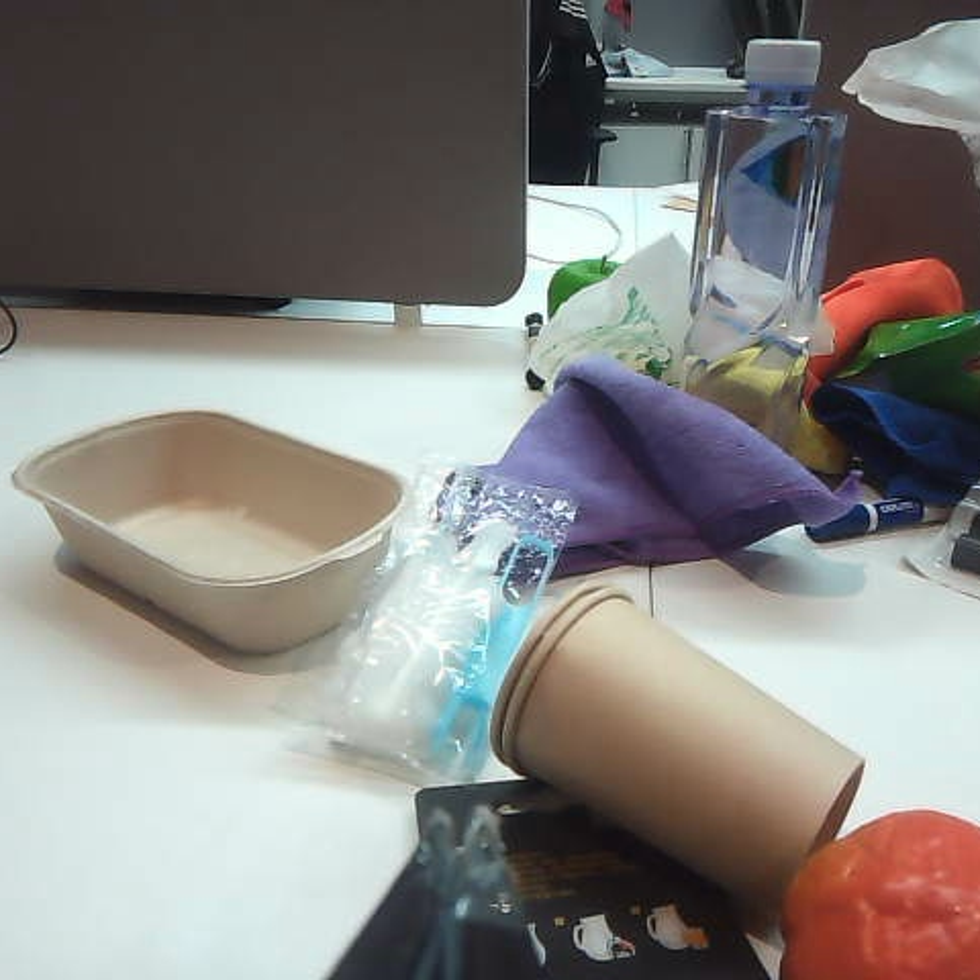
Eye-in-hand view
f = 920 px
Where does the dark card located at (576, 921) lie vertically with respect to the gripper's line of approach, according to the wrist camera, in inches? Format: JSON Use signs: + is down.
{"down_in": 6.4}
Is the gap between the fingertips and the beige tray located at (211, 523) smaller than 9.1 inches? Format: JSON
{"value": false}
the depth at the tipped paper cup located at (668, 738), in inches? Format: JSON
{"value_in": 10.7}
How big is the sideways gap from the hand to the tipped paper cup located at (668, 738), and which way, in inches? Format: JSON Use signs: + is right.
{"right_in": 1.6}
